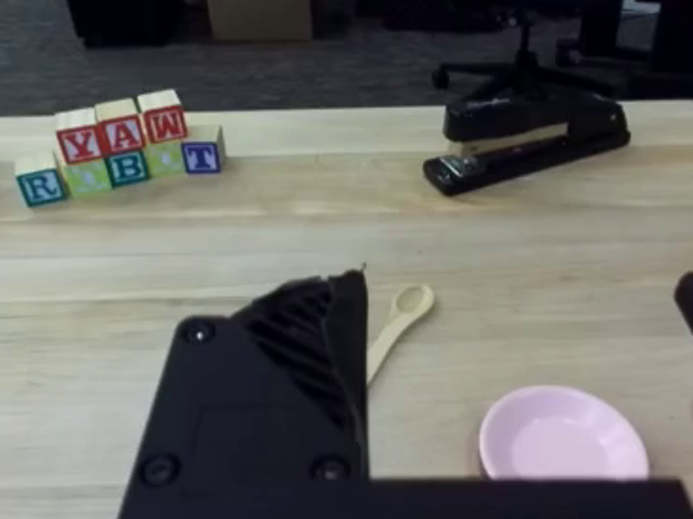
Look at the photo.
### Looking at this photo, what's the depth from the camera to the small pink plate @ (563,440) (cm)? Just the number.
34.3

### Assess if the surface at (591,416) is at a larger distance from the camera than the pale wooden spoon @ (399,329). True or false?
False

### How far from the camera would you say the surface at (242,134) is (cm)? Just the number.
62.0

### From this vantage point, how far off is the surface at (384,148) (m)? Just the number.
0.592

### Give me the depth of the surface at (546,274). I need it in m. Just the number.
0.452

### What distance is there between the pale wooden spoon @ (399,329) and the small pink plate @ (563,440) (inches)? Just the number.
4.5

